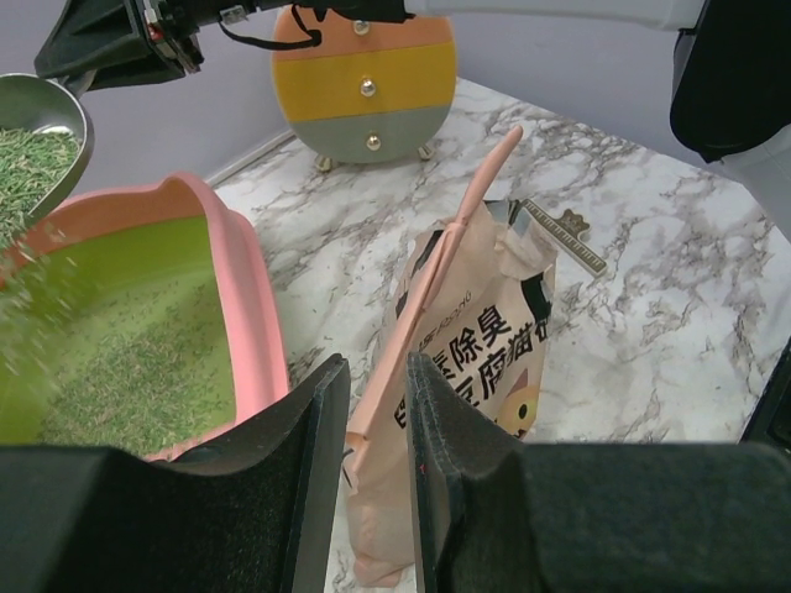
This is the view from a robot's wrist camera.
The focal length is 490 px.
Going by the picture, should the scoop at pixel (40, 105) be shifted right or left to make it more off-centre? Left
Which of the beige pouch at pixel (471, 305) or the scoop at pixel (40, 105) does not have the other one to its left, from the camera's view? The scoop
